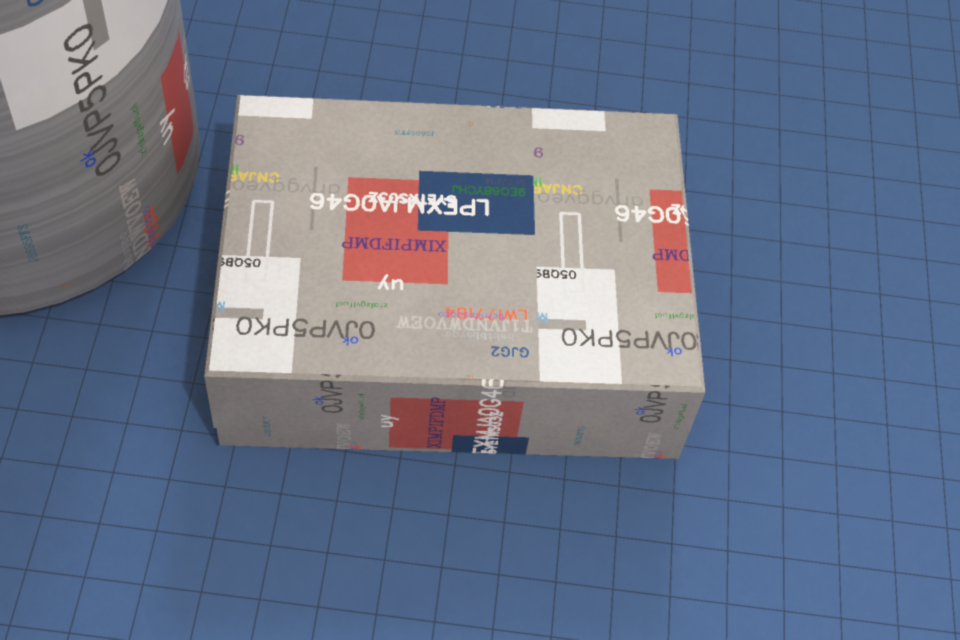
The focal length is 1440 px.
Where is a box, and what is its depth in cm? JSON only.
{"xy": [454, 281], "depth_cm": 26.2}
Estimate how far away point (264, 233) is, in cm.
26.5
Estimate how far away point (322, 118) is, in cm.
28.1
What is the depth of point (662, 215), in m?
0.274
